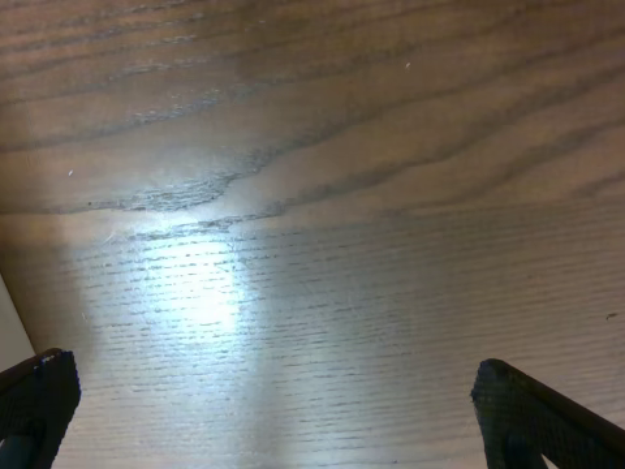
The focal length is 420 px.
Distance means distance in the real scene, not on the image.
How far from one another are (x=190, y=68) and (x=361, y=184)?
0.264 ft

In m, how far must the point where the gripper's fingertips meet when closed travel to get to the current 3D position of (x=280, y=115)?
0.105

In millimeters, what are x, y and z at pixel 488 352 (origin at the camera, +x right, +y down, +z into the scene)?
(88, 60, 222)

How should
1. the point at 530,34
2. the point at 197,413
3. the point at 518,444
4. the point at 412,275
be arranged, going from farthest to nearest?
1. the point at 197,413
2. the point at 412,275
3. the point at 530,34
4. the point at 518,444

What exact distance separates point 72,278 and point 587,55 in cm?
23.1

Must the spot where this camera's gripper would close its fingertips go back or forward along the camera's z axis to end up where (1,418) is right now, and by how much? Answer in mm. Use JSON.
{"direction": "back", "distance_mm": 28}

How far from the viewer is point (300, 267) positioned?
0.637 feet

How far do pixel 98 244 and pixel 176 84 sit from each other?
82 millimetres

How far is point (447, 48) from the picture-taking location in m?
0.155

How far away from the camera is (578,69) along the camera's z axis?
16.2 centimetres

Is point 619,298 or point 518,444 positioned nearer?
point 518,444

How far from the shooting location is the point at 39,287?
0.629 ft

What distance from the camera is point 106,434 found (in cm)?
23.9

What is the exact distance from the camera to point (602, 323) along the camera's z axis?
0.711ft

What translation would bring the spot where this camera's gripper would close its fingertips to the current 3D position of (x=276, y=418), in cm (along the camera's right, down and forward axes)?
(-1.1, 7.0, 14.4)

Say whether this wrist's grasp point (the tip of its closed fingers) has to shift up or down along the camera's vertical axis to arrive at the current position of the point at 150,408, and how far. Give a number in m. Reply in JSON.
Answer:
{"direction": "down", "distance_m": 0.064}

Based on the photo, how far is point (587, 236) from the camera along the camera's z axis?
19.4 centimetres

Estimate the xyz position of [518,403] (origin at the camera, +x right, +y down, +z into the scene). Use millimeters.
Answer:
(39, 32, 84)

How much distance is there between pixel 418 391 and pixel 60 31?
0.234 metres

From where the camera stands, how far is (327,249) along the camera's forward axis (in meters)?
0.190

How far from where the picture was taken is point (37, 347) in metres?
0.208

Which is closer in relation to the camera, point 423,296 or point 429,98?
point 429,98

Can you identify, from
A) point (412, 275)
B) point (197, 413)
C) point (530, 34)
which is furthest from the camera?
point (197, 413)

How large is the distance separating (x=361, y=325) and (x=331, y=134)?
3.77 inches

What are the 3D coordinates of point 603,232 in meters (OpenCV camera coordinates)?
(0.125, -0.001, 0.193)

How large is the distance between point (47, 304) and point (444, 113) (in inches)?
7.88

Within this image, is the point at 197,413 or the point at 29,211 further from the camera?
the point at 197,413
